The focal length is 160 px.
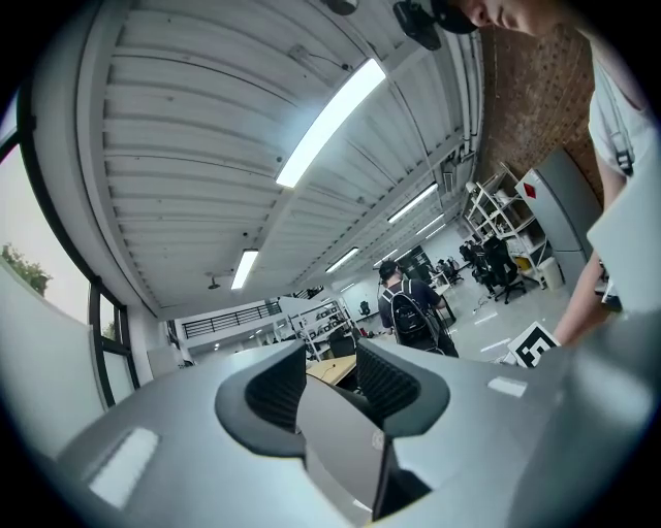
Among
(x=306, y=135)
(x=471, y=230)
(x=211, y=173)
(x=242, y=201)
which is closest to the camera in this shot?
(x=306, y=135)

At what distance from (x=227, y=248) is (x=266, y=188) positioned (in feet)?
3.729

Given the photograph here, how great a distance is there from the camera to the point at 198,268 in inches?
80.89

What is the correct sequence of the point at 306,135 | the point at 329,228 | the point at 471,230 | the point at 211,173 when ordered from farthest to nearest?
the point at 471,230 > the point at 329,228 > the point at 211,173 > the point at 306,135

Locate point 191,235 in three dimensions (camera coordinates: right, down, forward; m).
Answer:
(-1.672, -0.334, 1.503)

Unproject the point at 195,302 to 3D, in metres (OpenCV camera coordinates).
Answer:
(-3.071, 0.906, 2.856)

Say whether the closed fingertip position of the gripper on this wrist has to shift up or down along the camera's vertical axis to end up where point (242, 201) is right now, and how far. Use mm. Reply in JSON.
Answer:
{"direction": "up", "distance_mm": 739}

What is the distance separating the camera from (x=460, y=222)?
175.64 inches

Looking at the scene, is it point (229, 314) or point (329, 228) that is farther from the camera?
point (229, 314)

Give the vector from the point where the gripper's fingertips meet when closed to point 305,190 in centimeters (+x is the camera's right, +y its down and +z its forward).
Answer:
(-32.6, -98.6, 175.5)

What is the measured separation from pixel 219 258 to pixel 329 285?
3015 millimetres

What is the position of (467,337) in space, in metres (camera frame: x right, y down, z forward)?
(2.238, 1.222, 1.909)

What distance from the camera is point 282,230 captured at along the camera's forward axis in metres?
2.390

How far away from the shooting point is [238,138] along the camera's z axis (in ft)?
3.111

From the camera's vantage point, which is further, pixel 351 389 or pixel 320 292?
pixel 320 292

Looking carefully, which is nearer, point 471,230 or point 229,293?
point 229,293

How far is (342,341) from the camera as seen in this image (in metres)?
2.254

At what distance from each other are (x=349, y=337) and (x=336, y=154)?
2.468 meters

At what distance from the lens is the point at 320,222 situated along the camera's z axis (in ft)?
8.772

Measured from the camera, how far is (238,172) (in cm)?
121.8

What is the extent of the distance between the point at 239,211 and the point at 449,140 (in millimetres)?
3474

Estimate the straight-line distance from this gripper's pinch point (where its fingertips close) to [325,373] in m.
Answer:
2.082

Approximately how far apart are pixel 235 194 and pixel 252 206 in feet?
0.895

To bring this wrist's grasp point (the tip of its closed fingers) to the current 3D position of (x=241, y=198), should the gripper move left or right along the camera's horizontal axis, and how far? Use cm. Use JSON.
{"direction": "left", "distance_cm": 97.2}

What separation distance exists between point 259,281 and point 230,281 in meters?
0.741

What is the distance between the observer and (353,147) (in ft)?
5.085

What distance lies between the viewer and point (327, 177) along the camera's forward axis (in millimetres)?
1830
